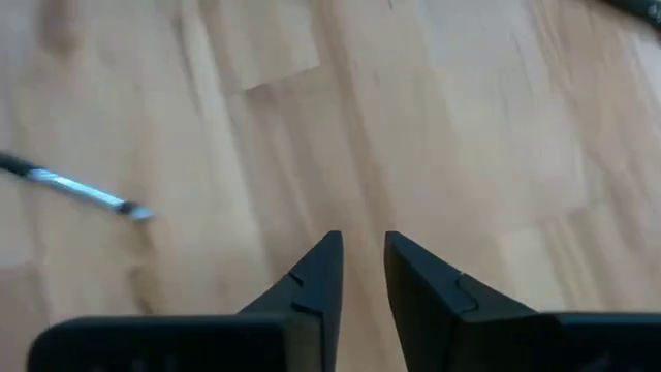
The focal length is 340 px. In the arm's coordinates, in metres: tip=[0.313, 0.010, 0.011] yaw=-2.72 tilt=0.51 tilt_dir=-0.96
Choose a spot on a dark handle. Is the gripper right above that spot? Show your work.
Dark handle: pixel (12, 164)
Spot straight below the gripper: (369, 242)
Offset right in the picture: about -0.151 m
Offset up in the picture: about 0.030 m
Picture right, in the arm's axes = (cos(yaw), sin(yaw)) = (cos(-2.72), sin(-2.72)) = (-0.912, -0.409)
Picture up, in the arm's axes = (-sin(yaw), cos(yaw)) = (0.409, -0.912)
Move = offset right * picture right + offset up * picture up = -0.151 * (-0.912, -0.409) + 0.030 * (0.409, -0.912) = (0.150, 0.034) m
New position = tip + move = (0.313, 0.010) + (0.150, 0.034) = (0.463, 0.044) m
Distance to move = sqrt(0.150^2 + 0.034^2) = 0.154 m
Lined up (within 0.02 m)? 0.154 >= 0.02, so no
